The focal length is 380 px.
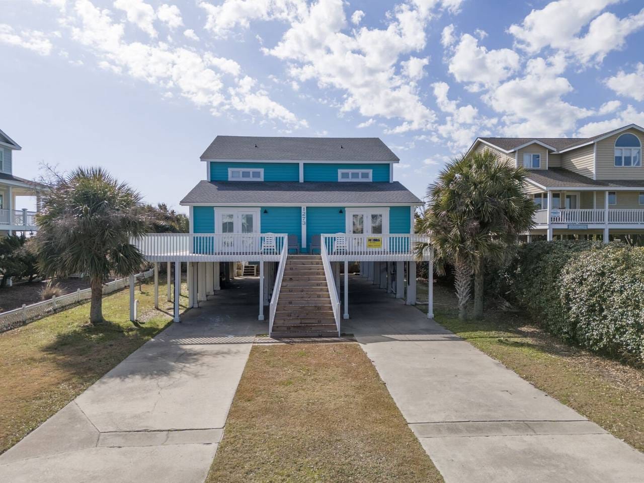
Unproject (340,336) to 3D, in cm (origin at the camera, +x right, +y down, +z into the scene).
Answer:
(61, 307, 1223)

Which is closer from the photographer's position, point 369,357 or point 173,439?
point 173,439

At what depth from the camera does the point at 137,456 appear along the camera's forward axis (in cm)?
539

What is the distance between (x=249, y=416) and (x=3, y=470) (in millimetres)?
3344

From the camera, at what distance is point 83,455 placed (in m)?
5.39

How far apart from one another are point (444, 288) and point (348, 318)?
34.1 ft

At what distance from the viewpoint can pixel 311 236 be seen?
1798cm

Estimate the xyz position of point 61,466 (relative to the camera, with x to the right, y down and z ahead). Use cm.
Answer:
(-354, 305, 514)

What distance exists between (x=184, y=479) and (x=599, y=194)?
89.3ft

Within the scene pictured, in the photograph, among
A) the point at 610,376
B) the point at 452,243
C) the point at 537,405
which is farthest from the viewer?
the point at 452,243

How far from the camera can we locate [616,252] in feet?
32.0

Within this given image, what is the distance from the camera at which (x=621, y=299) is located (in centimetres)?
891

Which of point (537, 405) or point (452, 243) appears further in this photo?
point (452, 243)

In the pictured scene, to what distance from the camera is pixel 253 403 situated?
7.09 meters

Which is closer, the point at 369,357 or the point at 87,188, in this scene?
the point at 369,357

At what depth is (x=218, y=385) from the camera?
8.03 m

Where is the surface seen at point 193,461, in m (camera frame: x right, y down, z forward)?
(-1.77, 3.04, 5.23)

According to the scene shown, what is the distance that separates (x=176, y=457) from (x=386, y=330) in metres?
8.73

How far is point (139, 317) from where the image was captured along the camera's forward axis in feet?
49.2

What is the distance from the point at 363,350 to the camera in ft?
34.8

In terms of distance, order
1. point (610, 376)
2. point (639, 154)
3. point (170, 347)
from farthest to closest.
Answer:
point (639, 154) > point (170, 347) > point (610, 376)

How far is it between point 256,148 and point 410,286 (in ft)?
38.0

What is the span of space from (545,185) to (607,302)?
557 inches
